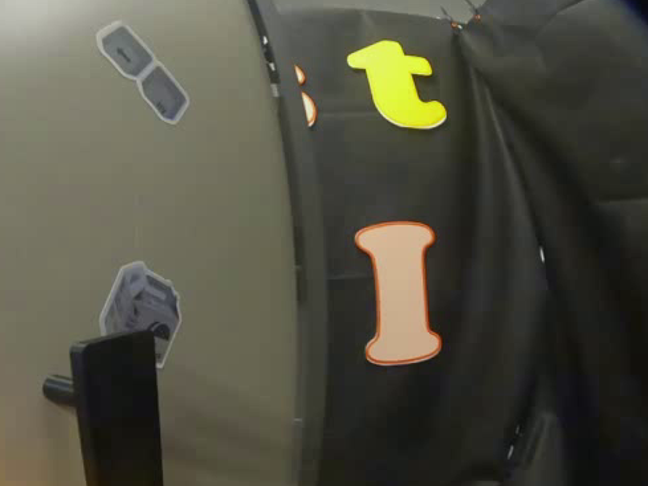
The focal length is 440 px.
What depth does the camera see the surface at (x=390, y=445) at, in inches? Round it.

33 inches

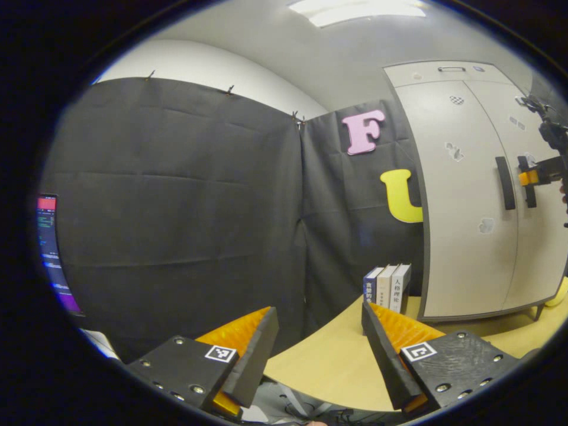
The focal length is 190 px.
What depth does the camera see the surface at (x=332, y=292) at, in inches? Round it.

43 inches

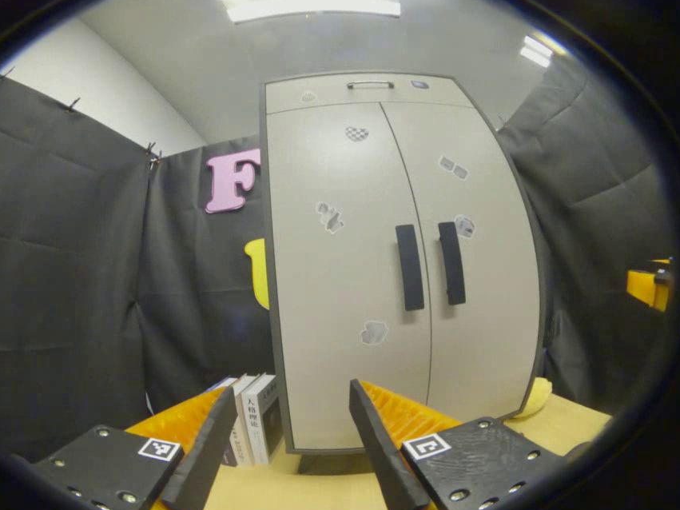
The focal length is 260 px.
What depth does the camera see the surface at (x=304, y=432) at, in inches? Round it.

15 inches

